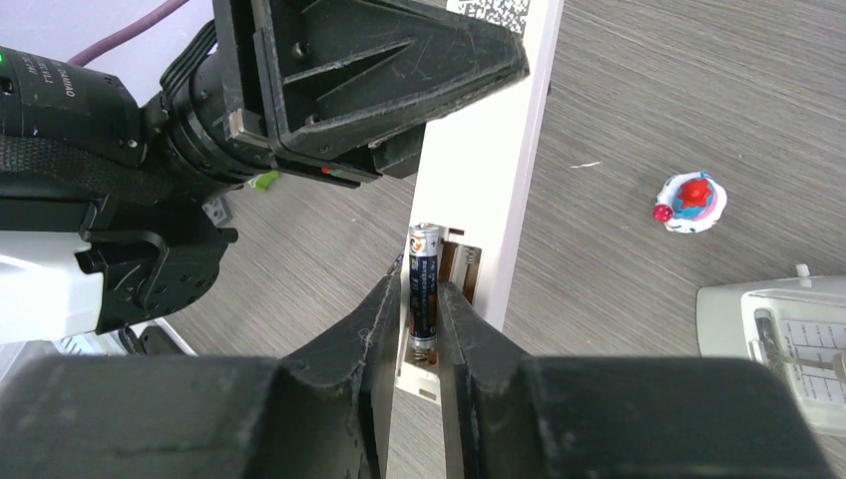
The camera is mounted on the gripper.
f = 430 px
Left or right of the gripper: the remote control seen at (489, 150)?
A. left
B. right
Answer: B
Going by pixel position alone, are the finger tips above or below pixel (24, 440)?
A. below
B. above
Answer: B
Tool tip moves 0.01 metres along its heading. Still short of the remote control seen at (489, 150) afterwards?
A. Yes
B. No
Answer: A
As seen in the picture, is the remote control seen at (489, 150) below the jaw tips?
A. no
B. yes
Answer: A
